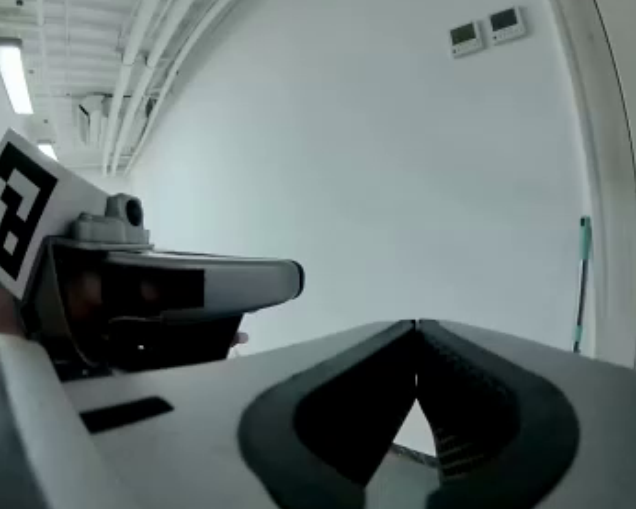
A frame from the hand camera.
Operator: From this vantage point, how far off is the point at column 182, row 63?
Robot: 192.1 cm
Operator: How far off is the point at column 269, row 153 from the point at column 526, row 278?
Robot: 113.7 cm
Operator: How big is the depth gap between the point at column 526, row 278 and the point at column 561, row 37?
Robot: 25.7 cm
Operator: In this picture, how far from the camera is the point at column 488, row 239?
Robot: 62.3 cm
